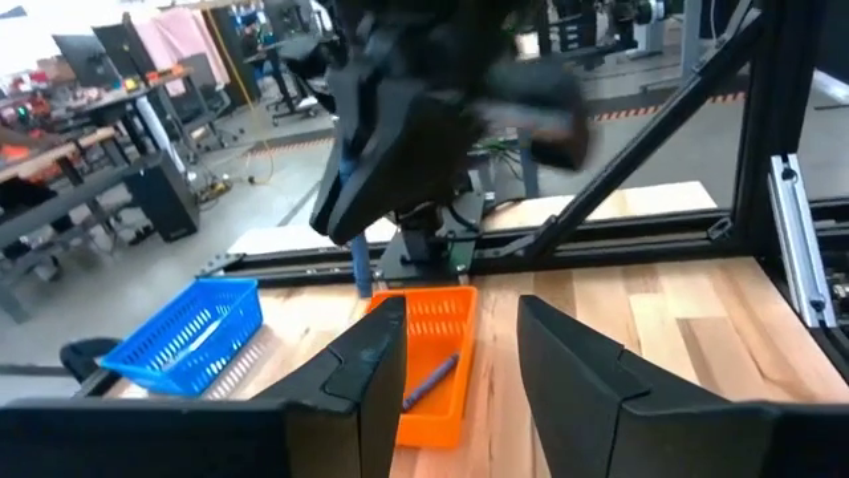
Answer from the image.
For avoiding the blue crayon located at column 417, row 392, which lateral direction is correct for the gripper? Answer: right
To be placed on the blue crayon, does the orange basket located at column 441, row 306 have to go down or up in the frame? Answer: down
Determine whether a 690 mm forward translation of the gripper leaves the fingertips short of the point level with the orange basket located at column 441, row 306. Answer: No
